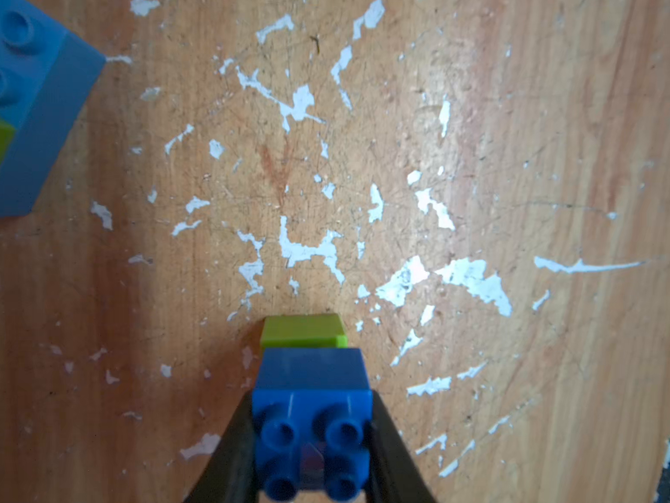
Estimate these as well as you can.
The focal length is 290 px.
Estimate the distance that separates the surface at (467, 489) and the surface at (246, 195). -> 8.0 in
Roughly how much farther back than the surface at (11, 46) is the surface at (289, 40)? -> 1.5 in
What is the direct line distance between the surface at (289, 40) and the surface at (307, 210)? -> 2.6 in
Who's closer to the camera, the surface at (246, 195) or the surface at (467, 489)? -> the surface at (246, 195)
